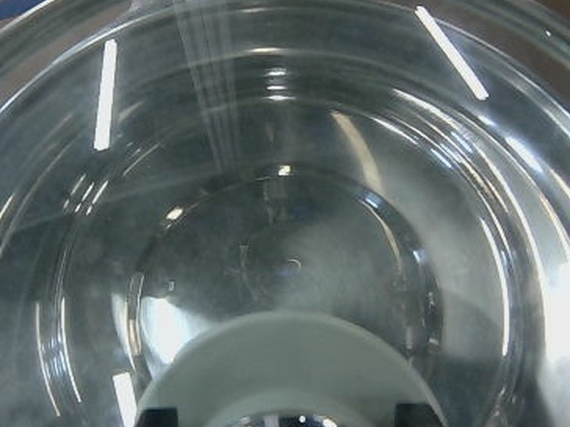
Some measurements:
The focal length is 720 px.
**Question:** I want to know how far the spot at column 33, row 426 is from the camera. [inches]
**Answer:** about 9.9 inches

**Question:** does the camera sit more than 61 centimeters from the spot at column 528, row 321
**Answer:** no

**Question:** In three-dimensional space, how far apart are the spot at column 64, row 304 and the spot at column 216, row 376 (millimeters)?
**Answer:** about 132 millimeters

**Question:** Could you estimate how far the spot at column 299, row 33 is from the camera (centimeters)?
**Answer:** about 23.2 centimeters

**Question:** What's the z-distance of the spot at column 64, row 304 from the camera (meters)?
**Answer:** about 0.275 meters

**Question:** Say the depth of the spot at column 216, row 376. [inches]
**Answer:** about 6.4 inches

